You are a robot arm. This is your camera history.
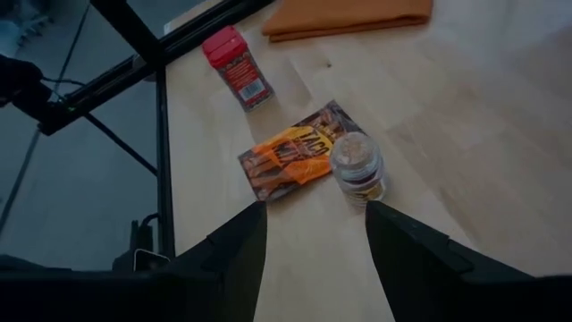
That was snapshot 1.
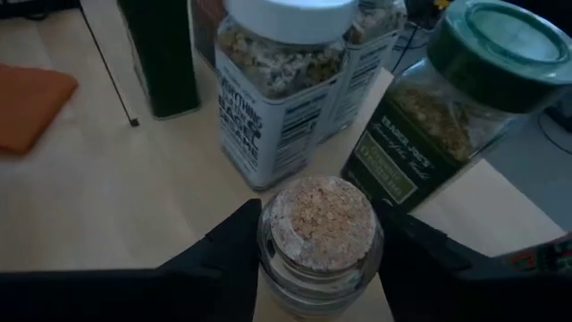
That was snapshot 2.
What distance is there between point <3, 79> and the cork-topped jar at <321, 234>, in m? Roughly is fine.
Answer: 0.45 m
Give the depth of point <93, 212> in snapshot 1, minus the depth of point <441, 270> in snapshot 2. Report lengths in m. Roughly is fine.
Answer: 1.60 m
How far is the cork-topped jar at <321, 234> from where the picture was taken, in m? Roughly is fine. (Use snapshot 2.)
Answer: 0.08 m
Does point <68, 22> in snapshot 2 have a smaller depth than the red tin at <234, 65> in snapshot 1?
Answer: No
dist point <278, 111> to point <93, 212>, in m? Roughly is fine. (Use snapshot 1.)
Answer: 1.75 m
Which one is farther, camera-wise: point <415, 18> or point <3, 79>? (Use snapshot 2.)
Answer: Point <415, 18>
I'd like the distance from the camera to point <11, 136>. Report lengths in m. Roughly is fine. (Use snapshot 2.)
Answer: 0.30 m
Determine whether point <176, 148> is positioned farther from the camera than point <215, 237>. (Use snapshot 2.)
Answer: Yes
